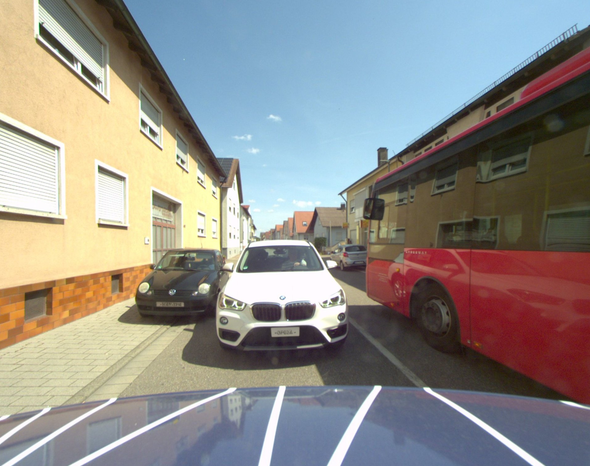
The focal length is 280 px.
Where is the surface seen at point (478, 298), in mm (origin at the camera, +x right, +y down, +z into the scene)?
(1970, 706, 3102)

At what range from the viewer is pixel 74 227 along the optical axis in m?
5.41

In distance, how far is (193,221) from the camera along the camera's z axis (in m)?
14.3

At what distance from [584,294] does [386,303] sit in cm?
338

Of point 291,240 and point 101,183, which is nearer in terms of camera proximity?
point 101,183

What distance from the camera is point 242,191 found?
36.8 metres

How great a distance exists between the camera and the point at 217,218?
21.3 m

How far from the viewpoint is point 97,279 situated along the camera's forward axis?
6082 mm

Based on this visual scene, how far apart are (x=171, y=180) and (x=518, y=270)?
36.6ft

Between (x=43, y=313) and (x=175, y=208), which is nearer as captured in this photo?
(x=43, y=313)

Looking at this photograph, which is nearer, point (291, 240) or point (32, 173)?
point (32, 173)

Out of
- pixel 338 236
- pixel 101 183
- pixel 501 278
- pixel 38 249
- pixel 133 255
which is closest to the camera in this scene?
pixel 501 278

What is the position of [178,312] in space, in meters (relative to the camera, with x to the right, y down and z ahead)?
(-2.19, 1.48, 5.10)

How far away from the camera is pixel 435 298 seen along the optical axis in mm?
4239

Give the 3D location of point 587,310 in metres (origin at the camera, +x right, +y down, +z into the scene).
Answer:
(2.08, 0.55, 2.08)

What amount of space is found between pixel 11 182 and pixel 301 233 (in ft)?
196

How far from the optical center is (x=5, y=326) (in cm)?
379

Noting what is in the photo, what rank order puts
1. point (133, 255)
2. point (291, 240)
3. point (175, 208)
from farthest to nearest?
point (291, 240), point (175, 208), point (133, 255)

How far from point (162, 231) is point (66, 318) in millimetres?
5968

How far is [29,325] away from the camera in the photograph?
4328 millimetres

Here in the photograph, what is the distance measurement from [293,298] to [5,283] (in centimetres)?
422

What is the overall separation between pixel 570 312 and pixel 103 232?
7762 mm

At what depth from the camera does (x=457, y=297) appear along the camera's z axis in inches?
135
